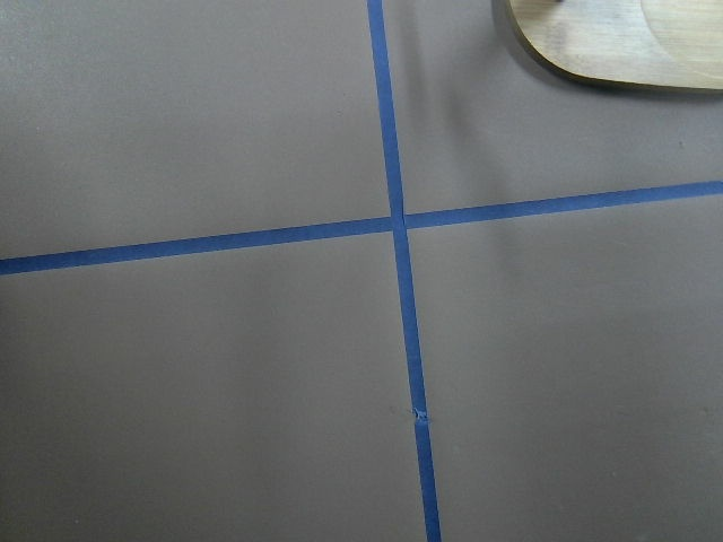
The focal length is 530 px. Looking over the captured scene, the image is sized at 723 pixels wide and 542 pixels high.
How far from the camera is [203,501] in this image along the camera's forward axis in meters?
0.351

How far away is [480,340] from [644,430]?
136 millimetres

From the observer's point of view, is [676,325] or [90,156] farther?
[676,325]

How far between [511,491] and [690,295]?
0.188m

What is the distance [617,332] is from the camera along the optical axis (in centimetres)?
36.8

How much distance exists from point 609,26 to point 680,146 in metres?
0.097

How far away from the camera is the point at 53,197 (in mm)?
339

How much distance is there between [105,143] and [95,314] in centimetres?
11.1

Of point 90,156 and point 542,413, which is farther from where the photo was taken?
point 542,413

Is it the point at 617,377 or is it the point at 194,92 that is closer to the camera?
the point at 194,92

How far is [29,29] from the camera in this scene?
0.334 metres

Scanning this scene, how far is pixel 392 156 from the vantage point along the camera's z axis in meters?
0.353

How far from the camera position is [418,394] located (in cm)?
36.0

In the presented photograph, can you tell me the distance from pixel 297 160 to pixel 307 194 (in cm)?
2.3

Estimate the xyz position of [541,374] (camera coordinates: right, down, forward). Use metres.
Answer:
(0.125, 0.070, 0.365)

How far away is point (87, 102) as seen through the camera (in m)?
0.338

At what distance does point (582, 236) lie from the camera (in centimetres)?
36.4

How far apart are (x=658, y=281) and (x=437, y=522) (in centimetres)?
22.8

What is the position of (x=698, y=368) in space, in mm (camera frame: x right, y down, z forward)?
(240, 68, 373)

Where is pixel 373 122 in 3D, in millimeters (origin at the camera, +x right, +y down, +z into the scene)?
(8, -101, 351)

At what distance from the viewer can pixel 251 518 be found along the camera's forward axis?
35.4cm
